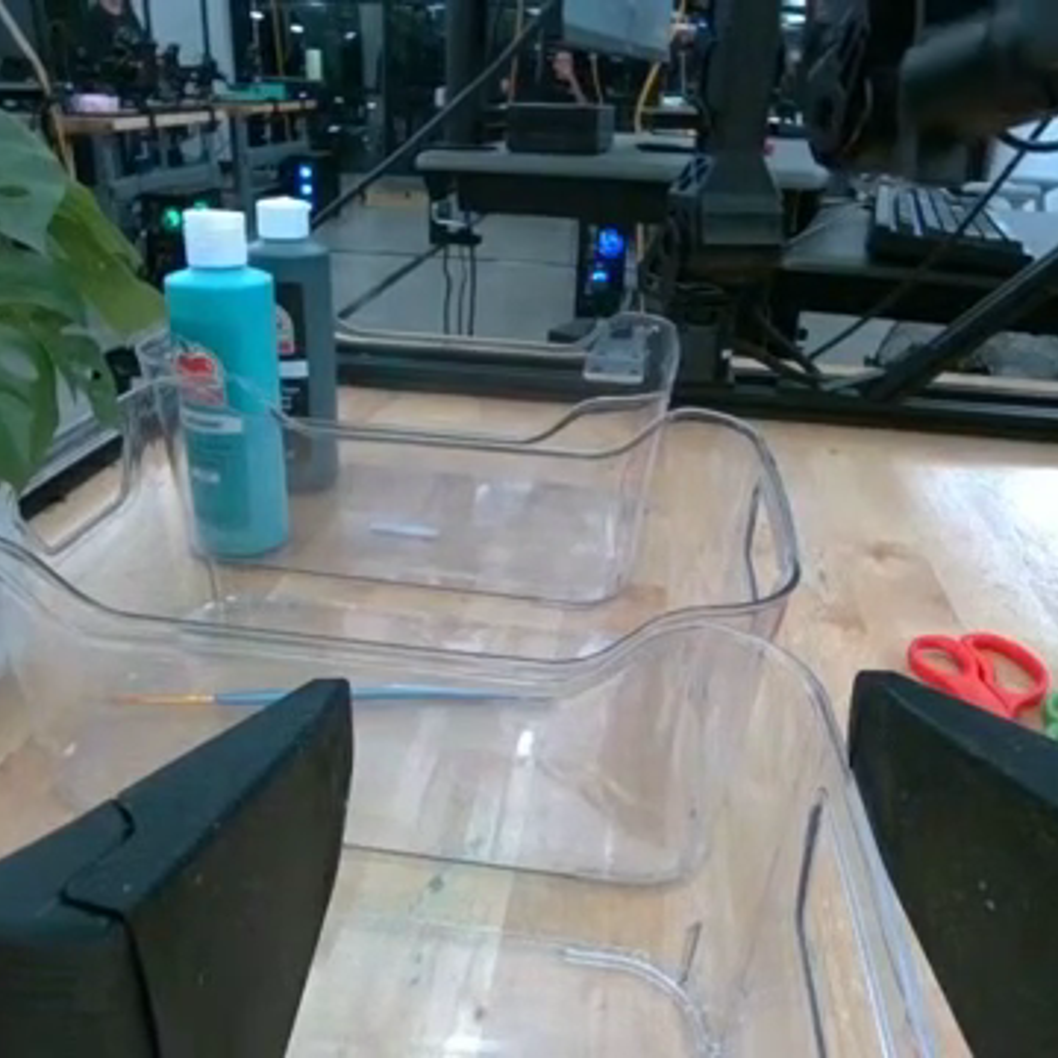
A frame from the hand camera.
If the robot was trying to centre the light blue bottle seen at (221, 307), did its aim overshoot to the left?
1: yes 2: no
2
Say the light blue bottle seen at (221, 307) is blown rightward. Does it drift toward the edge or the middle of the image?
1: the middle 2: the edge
1
